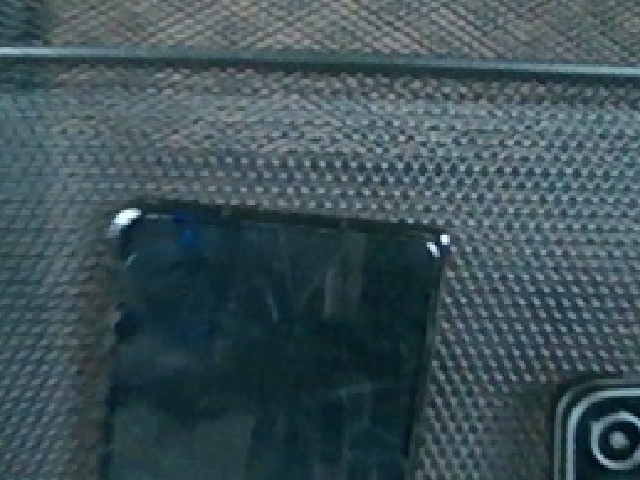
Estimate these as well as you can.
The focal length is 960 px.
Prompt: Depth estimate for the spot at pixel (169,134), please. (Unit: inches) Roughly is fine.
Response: around 9 in

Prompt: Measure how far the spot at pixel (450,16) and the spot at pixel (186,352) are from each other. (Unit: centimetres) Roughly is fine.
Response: around 18 cm

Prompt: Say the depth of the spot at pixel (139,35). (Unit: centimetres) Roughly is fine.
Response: around 32 cm

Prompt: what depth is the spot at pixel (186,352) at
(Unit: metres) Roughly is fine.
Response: around 0.20 m

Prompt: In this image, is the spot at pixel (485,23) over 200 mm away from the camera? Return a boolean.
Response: true

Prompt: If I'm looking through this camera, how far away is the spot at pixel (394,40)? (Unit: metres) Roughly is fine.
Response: around 0.33 m

